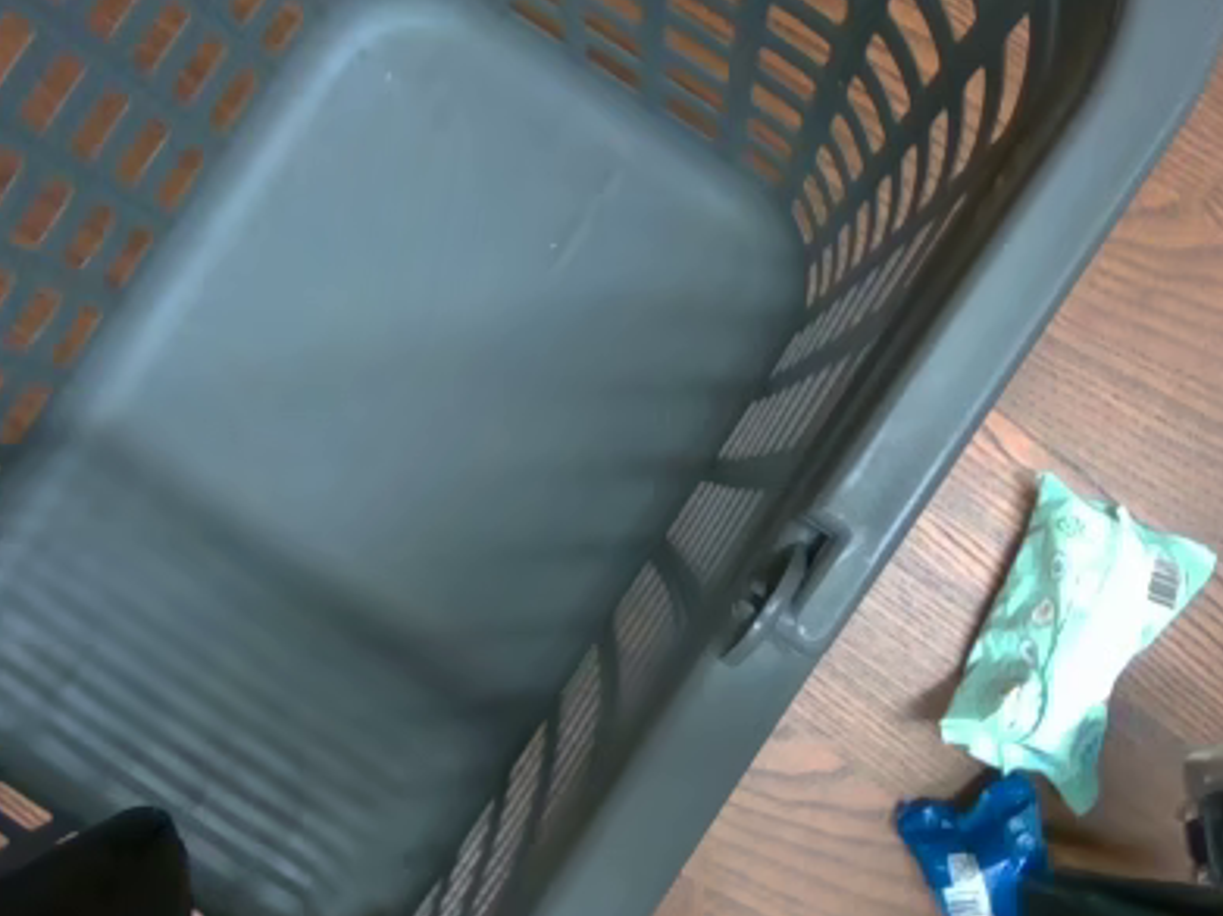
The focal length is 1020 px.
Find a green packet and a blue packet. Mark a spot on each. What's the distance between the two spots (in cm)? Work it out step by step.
Green packet: at (1102, 583), depth ≈ 40.2 cm
Blue packet: at (977, 848), depth ≈ 41.2 cm
Offset in the image plane ≈ 11.9 cm
Depth offset = 41.2 − 40.2 = 1.0 cm
Distance = √(offset in the image plane² + depth offset²) = √(11.9² + 1.0²) = 11.9 cm
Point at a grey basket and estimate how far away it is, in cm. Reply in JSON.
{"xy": [401, 314], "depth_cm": 41.7}
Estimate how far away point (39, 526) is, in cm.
41.3
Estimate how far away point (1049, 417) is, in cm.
44.0
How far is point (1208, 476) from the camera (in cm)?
43.9
